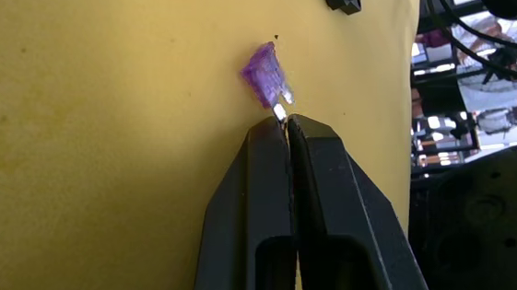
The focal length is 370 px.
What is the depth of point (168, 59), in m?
0.083
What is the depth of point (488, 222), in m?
0.251
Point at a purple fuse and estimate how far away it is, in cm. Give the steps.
Position in the image: (263, 73)
Edges: (255, 53), (280, 121)
Size in the image = sqrt((280 - 255)^2 + (121 - 53)^2) = 72 px
Physical size ≈ 2.1 cm
Depth = focal length * physical size / size in the image = 370 * 2.1 / 72 = 10.8 cm
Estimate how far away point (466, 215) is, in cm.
26.3
